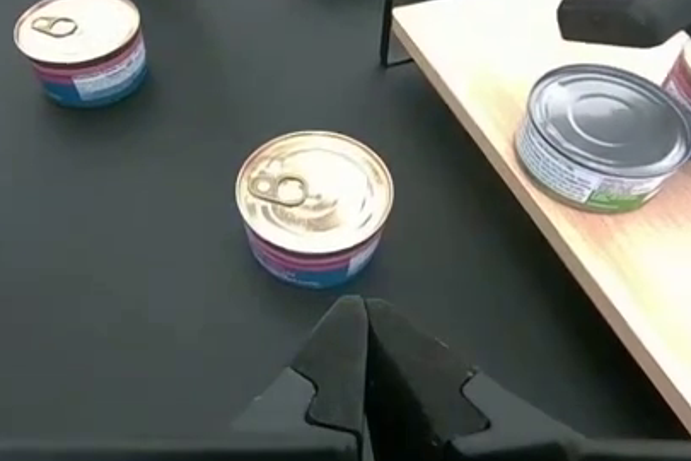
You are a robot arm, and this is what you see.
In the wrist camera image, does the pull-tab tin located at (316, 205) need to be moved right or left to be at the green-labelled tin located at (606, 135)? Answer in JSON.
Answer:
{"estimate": "right"}
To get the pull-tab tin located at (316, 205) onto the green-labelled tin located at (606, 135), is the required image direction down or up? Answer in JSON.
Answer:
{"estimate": "up"}
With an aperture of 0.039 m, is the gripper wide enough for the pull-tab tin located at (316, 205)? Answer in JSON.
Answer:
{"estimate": false}
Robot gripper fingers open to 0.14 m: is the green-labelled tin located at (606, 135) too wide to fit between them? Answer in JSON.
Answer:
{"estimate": false}
